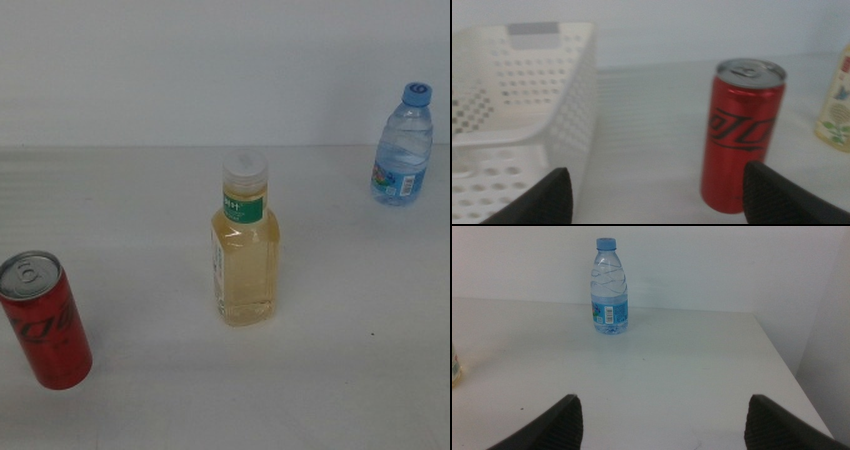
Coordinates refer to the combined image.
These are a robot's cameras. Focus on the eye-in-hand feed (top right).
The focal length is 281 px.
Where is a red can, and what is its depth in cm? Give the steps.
Position in the image: (742, 134)
Edge pixels: (706, 128), (768, 142)
Apparent size = √((768 - 706)² + (142 - 128)²) = 64 px
True size ≈ 5.2 cm
Depth = focal length · true size / apparent size = 281 · 5.2 / 64 = 22.8 cm
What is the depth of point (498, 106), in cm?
44.4
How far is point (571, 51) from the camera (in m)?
0.42
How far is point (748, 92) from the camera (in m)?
0.21
